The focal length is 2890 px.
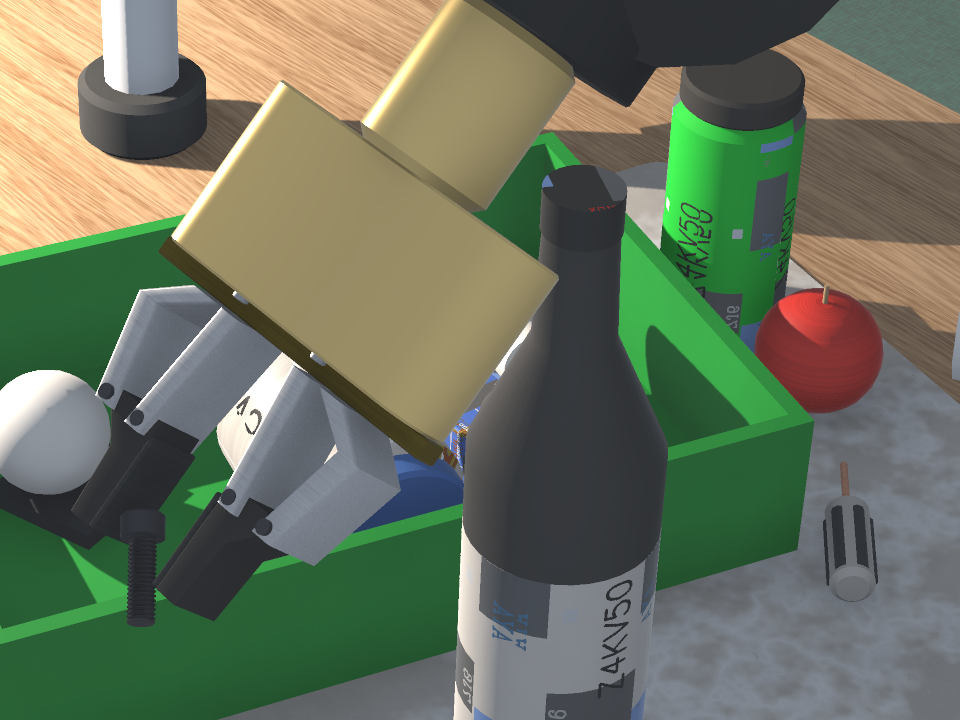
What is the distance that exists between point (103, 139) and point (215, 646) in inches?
17.79

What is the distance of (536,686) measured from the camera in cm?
110.5

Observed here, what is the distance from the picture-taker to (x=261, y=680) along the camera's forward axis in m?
1.22

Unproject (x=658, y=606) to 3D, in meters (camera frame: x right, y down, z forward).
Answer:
(0.080, 0.110, 1.293)

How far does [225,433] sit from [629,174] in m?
0.37

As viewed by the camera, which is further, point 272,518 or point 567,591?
point 567,591

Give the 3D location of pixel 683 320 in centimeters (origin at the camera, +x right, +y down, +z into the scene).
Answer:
(9.6, -1.9, 136.3)

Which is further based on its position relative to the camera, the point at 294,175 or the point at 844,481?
the point at 844,481

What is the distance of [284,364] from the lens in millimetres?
1276

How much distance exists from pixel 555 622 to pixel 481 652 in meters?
0.04

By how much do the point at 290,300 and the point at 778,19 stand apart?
0.491ft

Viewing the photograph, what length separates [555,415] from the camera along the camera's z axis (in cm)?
104.5

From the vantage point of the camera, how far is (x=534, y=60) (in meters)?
0.77

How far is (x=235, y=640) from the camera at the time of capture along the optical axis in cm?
120.3

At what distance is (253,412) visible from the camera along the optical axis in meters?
1.27

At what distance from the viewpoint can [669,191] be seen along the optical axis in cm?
140.5

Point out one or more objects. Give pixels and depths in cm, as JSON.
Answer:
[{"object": "bottle", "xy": [563, 492], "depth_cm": 105.1}, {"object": "ball", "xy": [51, 432], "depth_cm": 128.7}]

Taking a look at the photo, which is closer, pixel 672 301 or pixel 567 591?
pixel 567 591
